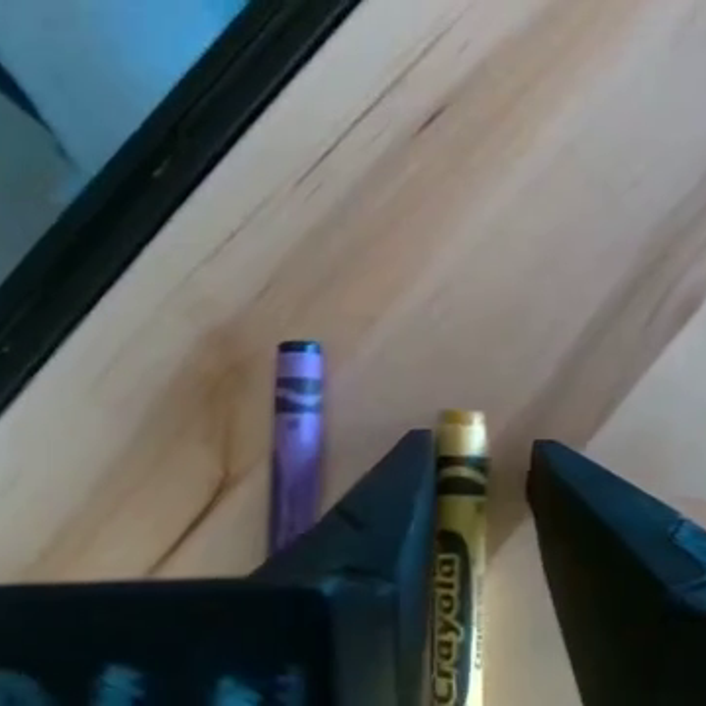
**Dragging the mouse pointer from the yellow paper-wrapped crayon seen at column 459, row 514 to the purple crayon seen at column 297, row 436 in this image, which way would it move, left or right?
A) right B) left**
B

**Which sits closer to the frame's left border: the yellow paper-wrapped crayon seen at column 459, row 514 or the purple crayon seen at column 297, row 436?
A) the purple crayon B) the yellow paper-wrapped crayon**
A

